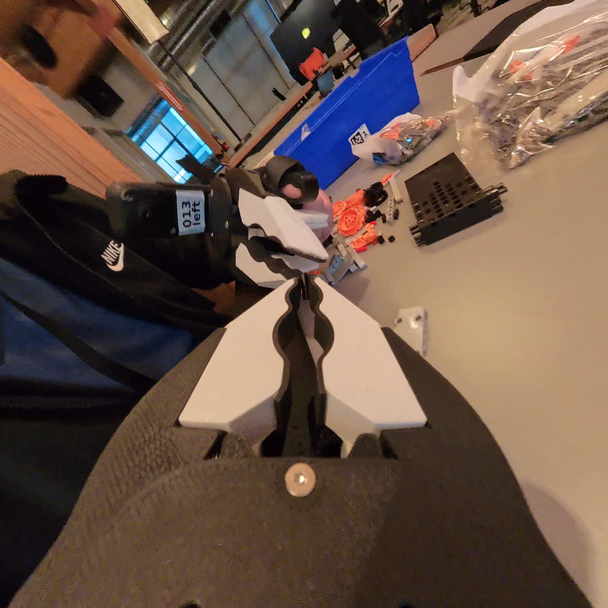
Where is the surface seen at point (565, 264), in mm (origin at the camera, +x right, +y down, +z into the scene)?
(174, -26, 169)

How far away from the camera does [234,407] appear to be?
67 millimetres

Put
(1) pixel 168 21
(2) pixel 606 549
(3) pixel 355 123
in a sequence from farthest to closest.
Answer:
(1) pixel 168 21
(3) pixel 355 123
(2) pixel 606 549

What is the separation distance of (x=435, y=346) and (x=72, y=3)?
582.9 cm

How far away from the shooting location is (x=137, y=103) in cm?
472.3

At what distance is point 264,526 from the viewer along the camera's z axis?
0.04 m

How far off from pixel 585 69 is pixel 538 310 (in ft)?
0.78

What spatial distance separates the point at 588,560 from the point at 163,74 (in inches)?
259.19

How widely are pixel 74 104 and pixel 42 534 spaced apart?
19.728ft

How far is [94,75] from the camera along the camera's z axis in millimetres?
4235

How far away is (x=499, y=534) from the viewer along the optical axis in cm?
4.3

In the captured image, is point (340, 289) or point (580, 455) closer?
point (580, 455)

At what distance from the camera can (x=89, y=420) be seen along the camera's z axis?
0.22 metres

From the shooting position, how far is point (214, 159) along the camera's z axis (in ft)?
15.18

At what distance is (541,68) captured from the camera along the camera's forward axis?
0.25 m

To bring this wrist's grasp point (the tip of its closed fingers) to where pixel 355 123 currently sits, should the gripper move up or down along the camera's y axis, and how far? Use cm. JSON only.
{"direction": "up", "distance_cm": 32.9}

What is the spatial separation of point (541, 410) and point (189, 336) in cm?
34.4

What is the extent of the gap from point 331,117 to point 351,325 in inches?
20.25

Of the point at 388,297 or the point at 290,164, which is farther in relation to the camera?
the point at 388,297

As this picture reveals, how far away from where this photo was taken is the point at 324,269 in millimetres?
357

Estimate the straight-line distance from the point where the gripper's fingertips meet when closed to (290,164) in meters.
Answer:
0.10

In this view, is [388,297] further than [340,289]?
No

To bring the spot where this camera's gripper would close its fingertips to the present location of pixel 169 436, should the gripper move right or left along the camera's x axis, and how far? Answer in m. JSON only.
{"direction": "left", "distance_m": 0.032}

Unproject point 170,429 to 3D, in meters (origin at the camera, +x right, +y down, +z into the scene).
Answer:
(-0.032, 0.030, 0.062)

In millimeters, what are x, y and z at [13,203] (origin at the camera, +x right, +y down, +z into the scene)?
(-281, -97, 247)

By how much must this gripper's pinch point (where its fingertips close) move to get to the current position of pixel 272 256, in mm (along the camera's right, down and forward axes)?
(-29, -27, 72)

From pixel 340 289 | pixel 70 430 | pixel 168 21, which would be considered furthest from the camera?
pixel 168 21
